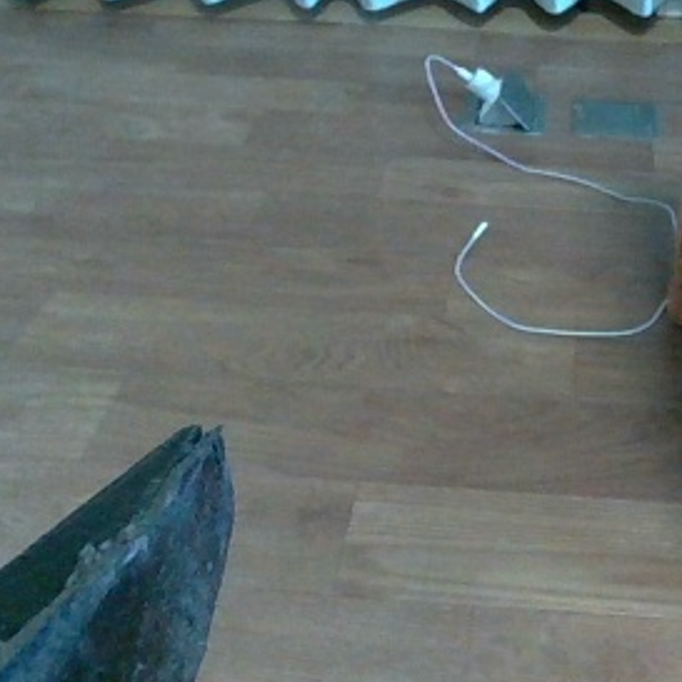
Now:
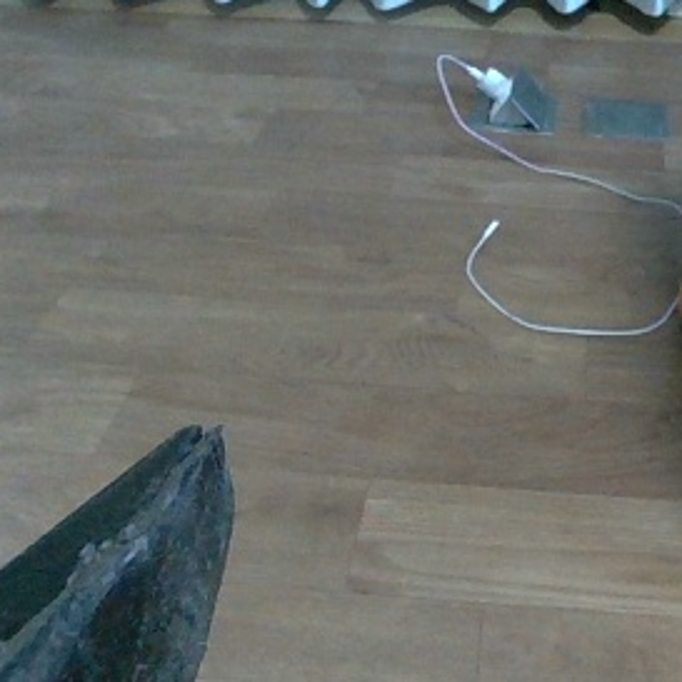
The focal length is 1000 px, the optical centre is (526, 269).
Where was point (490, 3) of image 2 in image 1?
[480, 4]
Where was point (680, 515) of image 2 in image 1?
[669, 517]
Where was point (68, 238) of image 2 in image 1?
[55, 241]
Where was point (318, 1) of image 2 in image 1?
[306, 2]
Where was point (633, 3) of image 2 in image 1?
[622, 4]
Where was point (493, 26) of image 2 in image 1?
[482, 27]
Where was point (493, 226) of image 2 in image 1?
[482, 227]
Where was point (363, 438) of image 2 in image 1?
[351, 441]
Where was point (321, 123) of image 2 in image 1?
[309, 125]
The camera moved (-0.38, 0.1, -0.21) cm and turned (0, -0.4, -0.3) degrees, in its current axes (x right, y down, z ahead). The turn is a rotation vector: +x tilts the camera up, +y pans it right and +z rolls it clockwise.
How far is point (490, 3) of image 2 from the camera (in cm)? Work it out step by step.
In image 1: (480, 4)
Lens distortion: small
Corrected for the turn = (480, 4) rotated by (0, 0.4, 0.3) degrees = (488, 4)
Shift in x = 488 - 490 = -2 px, too small to triangulate
Depth ~ 168.9 cm
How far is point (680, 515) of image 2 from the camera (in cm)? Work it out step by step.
In image 1: (669, 517)
Lens distortion: small
Corrected for the turn = (669, 517) rotated by (0, 0.4, 0.3) degrees = (675, 518)
Shift in x = 675 - 680 = -5 px, too small to triangulate
Depth ~ 80.7 cm
